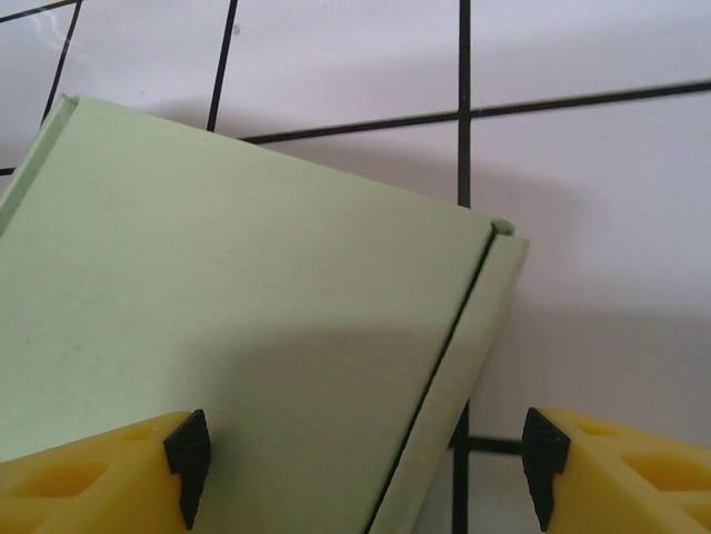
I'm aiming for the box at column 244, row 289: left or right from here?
I'm going with left.
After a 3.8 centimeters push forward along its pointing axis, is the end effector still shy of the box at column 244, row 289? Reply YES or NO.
NO
